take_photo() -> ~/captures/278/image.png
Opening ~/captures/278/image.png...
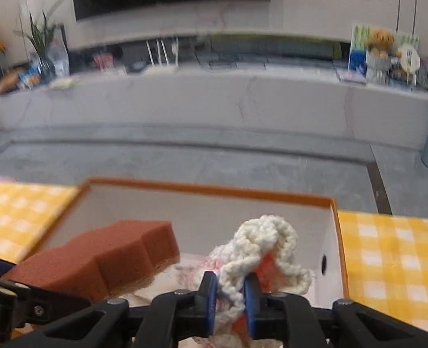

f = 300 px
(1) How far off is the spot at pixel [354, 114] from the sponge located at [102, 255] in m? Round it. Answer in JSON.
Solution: {"estimate_m": 1.5}
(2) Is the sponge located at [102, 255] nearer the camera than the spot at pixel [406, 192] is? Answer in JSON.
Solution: {"estimate": true}
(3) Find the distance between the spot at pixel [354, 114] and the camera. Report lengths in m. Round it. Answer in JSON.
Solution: {"estimate_m": 1.4}
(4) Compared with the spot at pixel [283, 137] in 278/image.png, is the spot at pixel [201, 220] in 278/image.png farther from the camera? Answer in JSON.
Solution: {"estimate": false}
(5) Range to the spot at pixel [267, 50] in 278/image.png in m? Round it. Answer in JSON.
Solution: {"estimate_m": 1.6}
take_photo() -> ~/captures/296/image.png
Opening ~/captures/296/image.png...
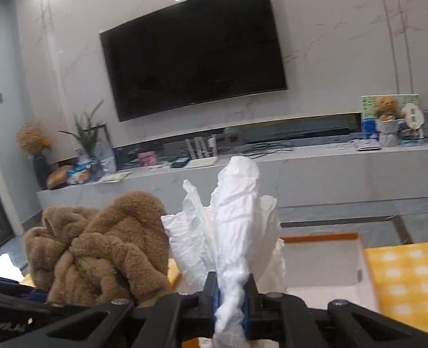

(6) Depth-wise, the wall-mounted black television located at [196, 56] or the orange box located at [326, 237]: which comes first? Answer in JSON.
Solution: {"estimate": "orange box"}
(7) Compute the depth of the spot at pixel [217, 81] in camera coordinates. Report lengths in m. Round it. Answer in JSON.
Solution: {"estimate_m": 1.8}
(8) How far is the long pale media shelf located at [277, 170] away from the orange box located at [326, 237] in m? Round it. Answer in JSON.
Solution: {"estimate_m": 1.3}
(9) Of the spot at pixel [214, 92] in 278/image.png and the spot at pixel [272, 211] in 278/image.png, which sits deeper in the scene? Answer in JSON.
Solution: {"estimate": "spot at pixel [214, 92] in 278/image.png"}
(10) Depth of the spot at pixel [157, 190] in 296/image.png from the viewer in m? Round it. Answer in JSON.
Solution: {"estimate_m": 2.0}
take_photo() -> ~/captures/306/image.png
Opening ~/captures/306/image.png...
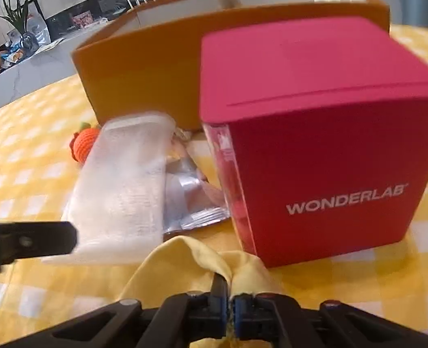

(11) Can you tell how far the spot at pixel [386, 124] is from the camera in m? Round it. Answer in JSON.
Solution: {"estimate_m": 0.1}
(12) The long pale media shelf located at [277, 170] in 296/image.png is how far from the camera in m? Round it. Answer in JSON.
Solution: {"estimate_m": 1.8}
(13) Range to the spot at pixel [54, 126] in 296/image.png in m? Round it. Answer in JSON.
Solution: {"estimate_m": 2.5}
